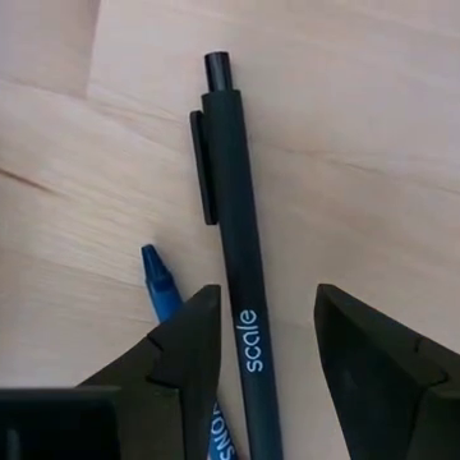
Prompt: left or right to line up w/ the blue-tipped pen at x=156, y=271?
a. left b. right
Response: a.

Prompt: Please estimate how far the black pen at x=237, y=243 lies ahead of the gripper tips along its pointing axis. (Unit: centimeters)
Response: 0.6 cm

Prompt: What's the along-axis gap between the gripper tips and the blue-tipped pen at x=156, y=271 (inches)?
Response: 0.4 in

